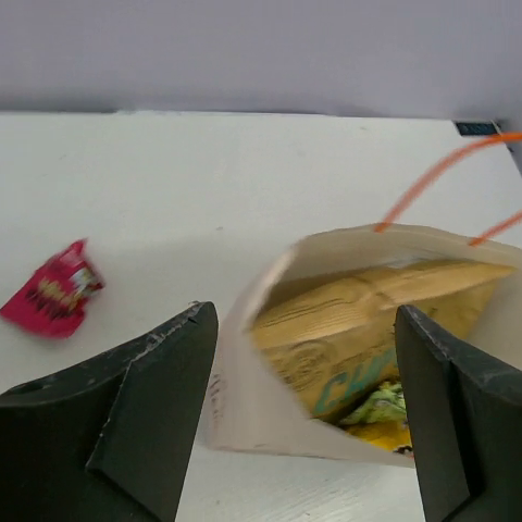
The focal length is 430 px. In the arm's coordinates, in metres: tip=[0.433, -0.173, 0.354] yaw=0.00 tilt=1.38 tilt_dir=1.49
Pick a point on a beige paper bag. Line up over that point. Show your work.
Beige paper bag: pixel (258, 415)
Going straight down, the gripper lands at: (252, 362)
Error right in the image ≈ 0.012 m
Error up in the image ≈ -0.021 m
Image right, in the arm's axes = (cos(yaw), sin(yaw)) = (cos(0.00), sin(0.00)) = (1.000, 0.000)
Image up, in the arm's axes = (-sin(yaw), cos(yaw)) = (0.000, 1.000)
Move = error right * image right + error up * image up = 0.012 * (1.000, 0.000) + (-0.021) * (0.000, 1.000) = (0.012, -0.021) m
Target = tip + move = (0.433, -0.173) + (0.012, -0.021) = (0.445, -0.194) m
Distance to move = sqrt(0.012^2 + (-0.021)^2) = 0.024 m
Lined up before moving (within 0.02 m)? 0.024 >= 0.02, so no
